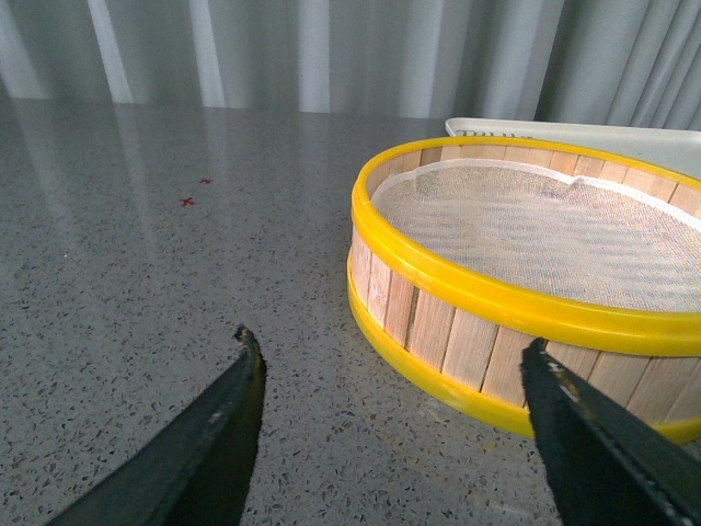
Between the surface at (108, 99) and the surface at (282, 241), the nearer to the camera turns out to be the surface at (282, 241).
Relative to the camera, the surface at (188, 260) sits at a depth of 294 millimetres.
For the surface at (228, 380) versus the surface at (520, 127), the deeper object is the surface at (520, 127).
